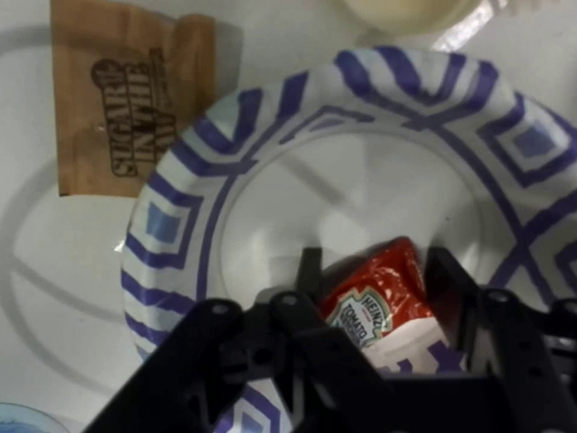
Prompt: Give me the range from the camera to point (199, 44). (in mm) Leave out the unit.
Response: 129

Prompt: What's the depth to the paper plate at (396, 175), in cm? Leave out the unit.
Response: 16.2

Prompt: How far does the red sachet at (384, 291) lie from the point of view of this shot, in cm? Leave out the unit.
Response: 16.7

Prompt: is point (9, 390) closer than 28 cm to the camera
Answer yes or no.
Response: yes

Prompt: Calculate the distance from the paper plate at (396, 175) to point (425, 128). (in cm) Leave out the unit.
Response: 2.3

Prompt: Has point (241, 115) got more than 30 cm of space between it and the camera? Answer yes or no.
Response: no

